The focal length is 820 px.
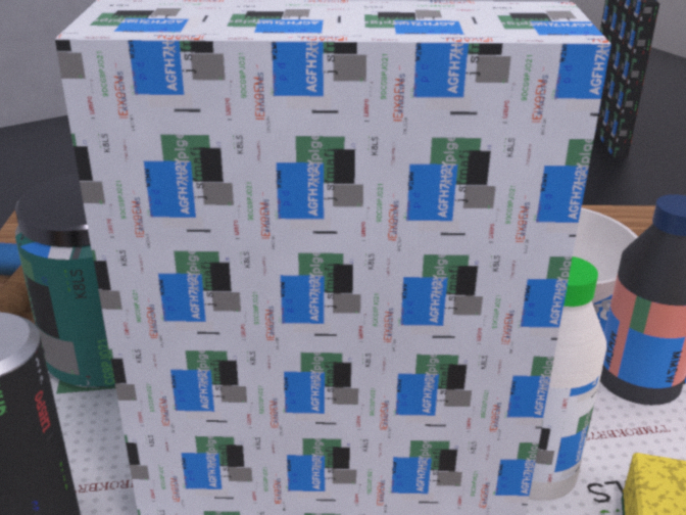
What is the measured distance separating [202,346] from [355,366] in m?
0.069

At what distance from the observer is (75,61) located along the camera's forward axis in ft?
0.971

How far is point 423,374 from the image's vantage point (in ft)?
1.211

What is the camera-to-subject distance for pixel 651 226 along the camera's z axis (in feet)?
1.693

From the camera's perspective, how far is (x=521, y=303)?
1.143ft

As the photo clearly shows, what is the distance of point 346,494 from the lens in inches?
16.12

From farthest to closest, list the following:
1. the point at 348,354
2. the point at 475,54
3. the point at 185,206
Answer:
the point at 348,354, the point at 185,206, the point at 475,54

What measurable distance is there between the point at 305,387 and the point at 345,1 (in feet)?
0.560

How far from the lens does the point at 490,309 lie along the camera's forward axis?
0.350m

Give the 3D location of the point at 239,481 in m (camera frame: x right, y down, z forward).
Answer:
(-0.052, 0.112, 0.406)

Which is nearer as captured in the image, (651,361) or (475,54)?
(475,54)

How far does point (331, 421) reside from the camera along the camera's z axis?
0.385 meters

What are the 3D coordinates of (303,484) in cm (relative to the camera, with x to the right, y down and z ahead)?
(-2.0, 11.3, 40.7)

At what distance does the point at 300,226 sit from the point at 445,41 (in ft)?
0.304

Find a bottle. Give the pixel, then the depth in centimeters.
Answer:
(658,305), 51.0 centimeters

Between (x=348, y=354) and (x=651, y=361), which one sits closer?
(x=348, y=354)

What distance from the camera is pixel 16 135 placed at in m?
2.678

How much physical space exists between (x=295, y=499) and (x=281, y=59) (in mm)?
226
